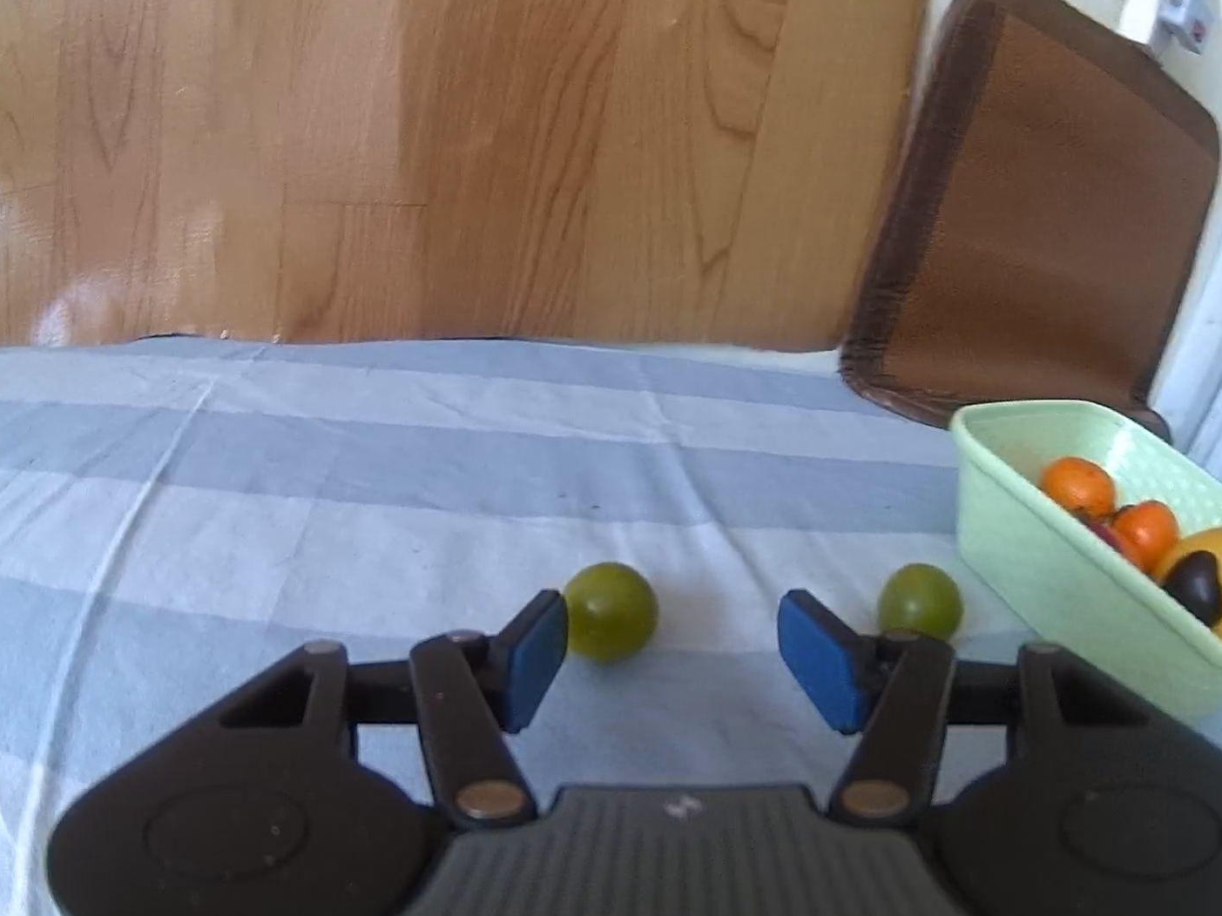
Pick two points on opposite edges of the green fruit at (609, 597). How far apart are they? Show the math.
Real span ≈ 2.6 cm
Edge pixels: (606, 563), (617, 660)
Span in pixels = √((617 - 606)² + (660 - 563)²) = 98 px
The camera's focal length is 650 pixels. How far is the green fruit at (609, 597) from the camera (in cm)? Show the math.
Distance from the camera = focal length · real span / span in pixels = 650 · 2.6 / 98 = 17.2 cm
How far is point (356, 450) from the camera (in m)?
0.233
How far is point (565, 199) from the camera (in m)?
0.338
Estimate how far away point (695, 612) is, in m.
0.196
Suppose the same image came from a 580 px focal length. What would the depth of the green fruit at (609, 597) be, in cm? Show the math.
Distance from the camera = focal length · real span / span in pixels = 580 · 2.6 / 98 = 15.4 cm
